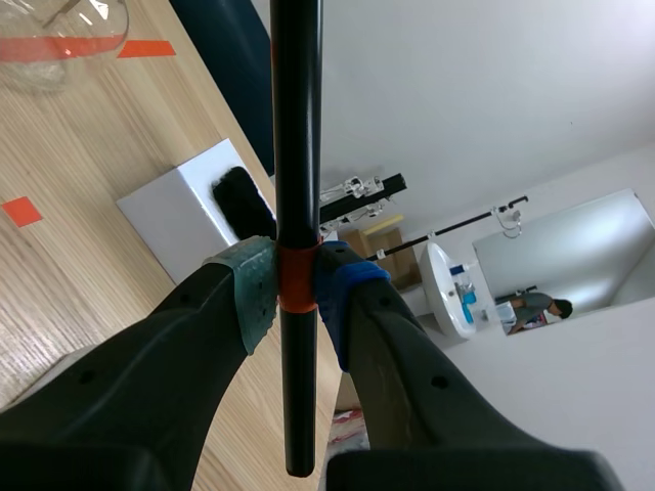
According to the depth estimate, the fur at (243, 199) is 392 millimeters from the camera.
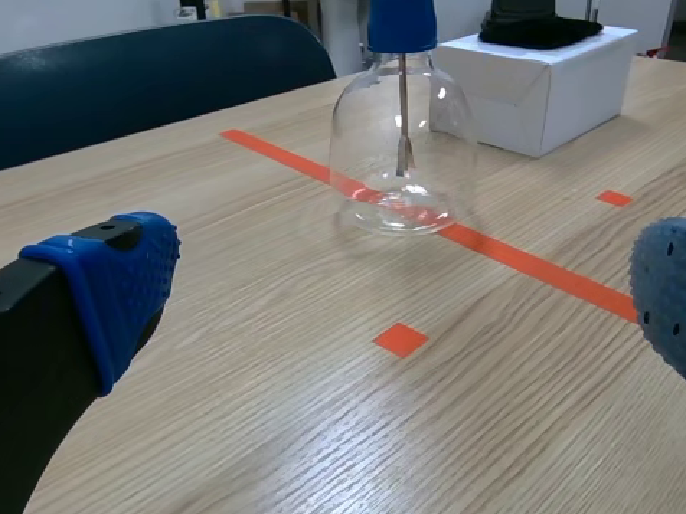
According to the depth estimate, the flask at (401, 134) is 323 millimeters from the camera.
